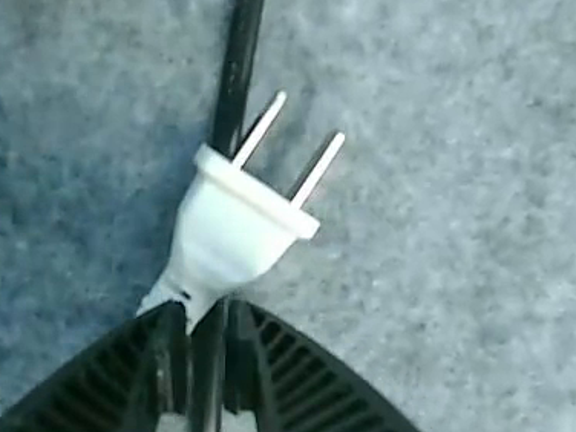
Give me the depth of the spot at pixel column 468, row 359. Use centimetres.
about 13.7 cm
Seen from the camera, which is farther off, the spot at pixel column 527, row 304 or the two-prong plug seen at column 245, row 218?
the spot at pixel column 527, row 304
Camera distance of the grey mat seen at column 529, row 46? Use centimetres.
about 13.3 cm
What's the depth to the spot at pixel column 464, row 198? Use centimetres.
about 13.4 cm
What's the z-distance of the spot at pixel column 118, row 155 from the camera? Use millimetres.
about 123 mm
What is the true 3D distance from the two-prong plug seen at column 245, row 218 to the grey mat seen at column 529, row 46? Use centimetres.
about 6.4 cm
